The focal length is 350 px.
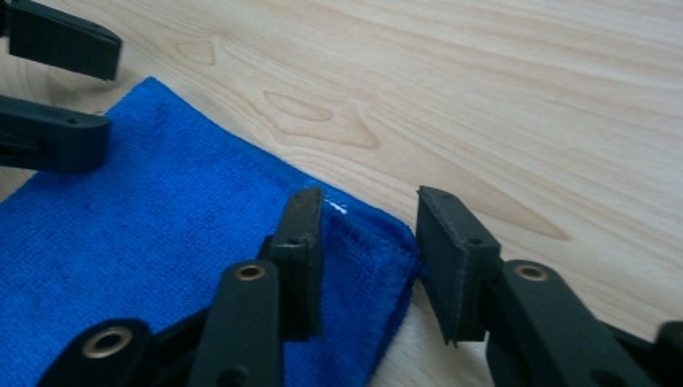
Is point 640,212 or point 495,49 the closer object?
point 640,212

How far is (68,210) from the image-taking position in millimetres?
121

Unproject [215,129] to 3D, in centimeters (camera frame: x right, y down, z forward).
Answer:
(-5.0, -2.5, 13.8)

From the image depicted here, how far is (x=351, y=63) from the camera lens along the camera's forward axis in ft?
0.537

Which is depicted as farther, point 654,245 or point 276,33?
point 276,33

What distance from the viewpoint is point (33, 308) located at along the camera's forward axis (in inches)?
3.90

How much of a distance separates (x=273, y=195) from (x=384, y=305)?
0.167 ft

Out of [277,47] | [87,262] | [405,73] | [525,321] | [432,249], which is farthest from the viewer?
[277,47]

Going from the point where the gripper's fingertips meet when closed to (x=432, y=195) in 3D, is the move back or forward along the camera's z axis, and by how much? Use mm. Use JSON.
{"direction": "back", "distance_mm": 22}

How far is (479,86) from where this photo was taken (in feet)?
0.484

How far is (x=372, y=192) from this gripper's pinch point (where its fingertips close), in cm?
1.8

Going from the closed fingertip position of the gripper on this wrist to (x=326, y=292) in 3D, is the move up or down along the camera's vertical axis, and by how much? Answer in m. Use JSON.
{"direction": "down", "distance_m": 0.019}

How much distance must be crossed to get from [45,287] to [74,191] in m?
0.039

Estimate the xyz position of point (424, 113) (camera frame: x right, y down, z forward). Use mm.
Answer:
(34, -33, 144)

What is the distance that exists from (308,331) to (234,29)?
172mm

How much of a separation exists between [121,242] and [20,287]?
0.030 m

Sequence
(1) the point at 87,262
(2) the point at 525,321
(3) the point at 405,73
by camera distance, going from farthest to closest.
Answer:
1. (3) the point at 405,73
2. (1) the point at 87,262
3. (2) the point at 525,321

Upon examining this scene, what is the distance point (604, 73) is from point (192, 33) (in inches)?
7.89

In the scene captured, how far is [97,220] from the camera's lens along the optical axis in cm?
11.7

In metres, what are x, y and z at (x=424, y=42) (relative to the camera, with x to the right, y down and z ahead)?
(0.040, -0.071, 0.165)

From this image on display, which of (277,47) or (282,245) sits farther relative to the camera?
(277,47)

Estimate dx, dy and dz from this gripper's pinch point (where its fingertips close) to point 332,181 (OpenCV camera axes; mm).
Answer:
(-12, -11, 21)

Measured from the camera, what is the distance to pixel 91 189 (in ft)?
0.416

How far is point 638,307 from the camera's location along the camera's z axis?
0.100m

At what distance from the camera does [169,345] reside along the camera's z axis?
0.061m

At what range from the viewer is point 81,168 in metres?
0.121

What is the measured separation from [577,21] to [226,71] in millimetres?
167
